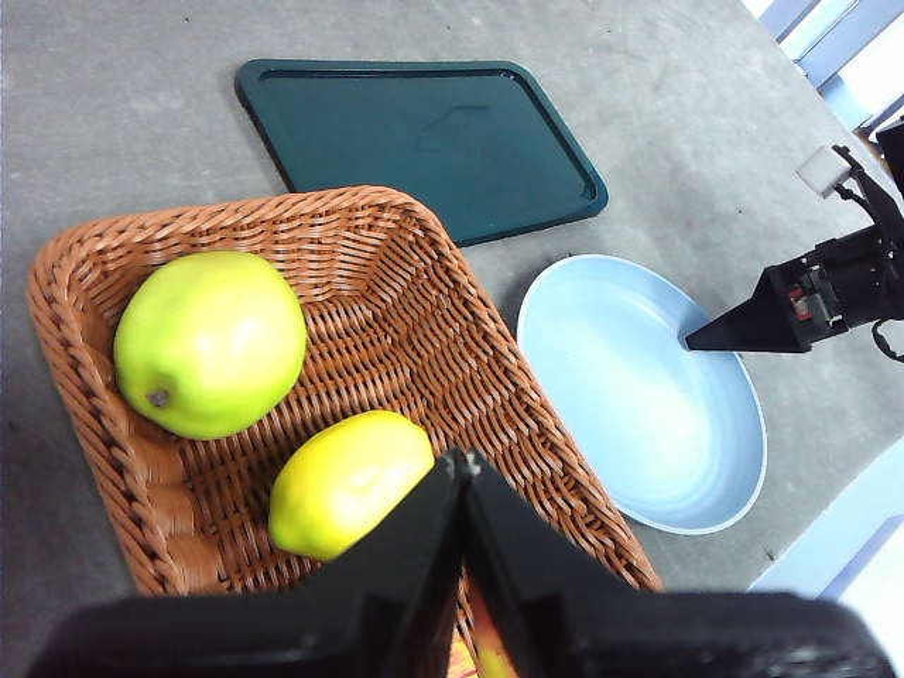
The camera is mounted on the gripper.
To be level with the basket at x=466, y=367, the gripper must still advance twenty centimetres.
